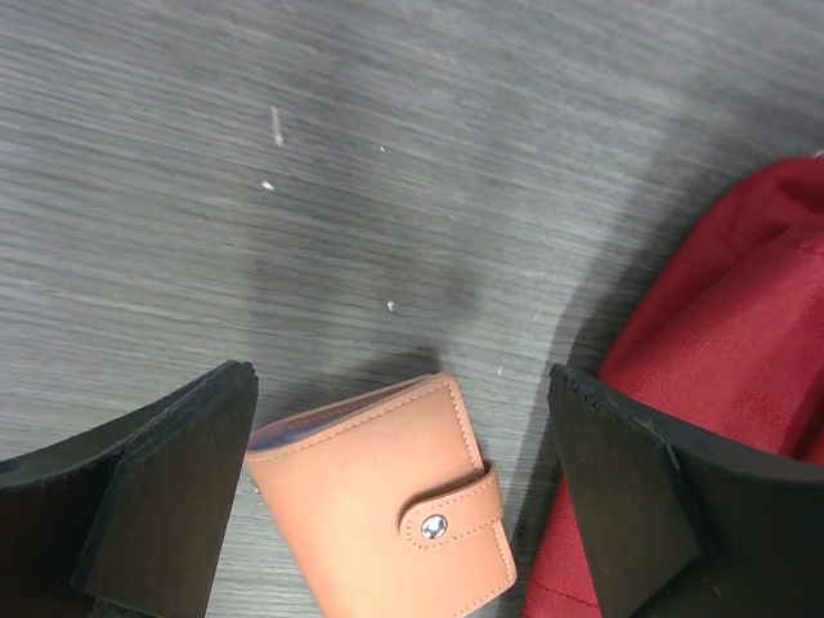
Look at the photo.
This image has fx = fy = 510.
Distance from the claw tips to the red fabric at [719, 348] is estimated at 0.098 m.
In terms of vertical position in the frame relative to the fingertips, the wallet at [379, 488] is further down.
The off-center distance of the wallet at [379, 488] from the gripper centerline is 0.008 m to the left.
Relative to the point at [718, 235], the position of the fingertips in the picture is lower.
